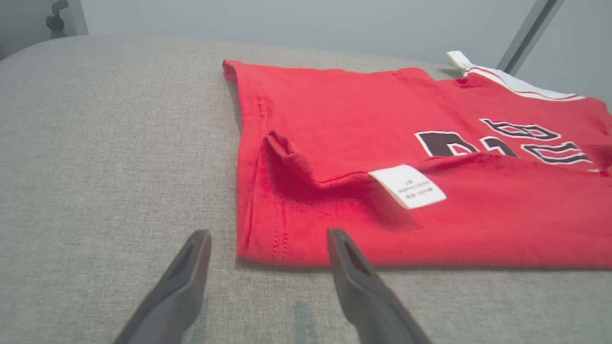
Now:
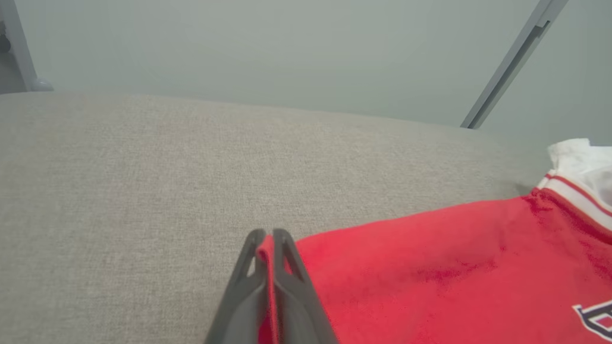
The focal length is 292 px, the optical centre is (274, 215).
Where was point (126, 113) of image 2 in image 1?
[164, 41]
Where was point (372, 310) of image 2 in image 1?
[335, 150]
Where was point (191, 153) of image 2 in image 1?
[212, 64]
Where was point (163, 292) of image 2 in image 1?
[184, 130]
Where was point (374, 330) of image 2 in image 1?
[333, 159]
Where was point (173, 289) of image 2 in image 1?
[191, 129]
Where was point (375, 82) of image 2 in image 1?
[396, 39]
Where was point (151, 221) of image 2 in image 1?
[178, 97]
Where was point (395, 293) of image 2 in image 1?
[356, 144]
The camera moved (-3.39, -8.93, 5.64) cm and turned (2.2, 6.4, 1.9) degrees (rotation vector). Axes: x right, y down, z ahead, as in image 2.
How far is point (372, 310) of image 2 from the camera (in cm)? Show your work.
Same point in image 1: (335, 150)
Lens distortion: small
Without the rotation = (335, 150) rotated by (-2.2, -6.4, -1.9) degrees = (299, 161)
Parallax in y = 161 - 310 = -149 px
Pixels from centre = 161 - 215 = -54 px
Depth = (focal length * move down - pixels from centre * move ahead) / parallax = (292 * (-8.93) - (-54) * 5.64) / (-149) = (-2607.56 - (-304.56)) / (-149) = -2303 / (-149) = 15.5 cm
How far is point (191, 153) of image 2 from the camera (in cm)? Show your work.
Same point in image 1: (212, 64)
Lens distortion: small
Without the rotation = (212, 64) rotated by (-2.2, -6.4, -1.9) degrees = (174, 76)
Parallax in y = 76 - 153 = -77 px
Pixels from centre = 76 - 215 = -139 px
Depth = (focal length * move down - pixels from centre * move ahead) / parallax = (292 * (-8.93) - (-139) * 5.64) / (-77) = (-2607.56 - (-783.96)) / (-77) = -1823.6 / (-77) = 23.7 cm
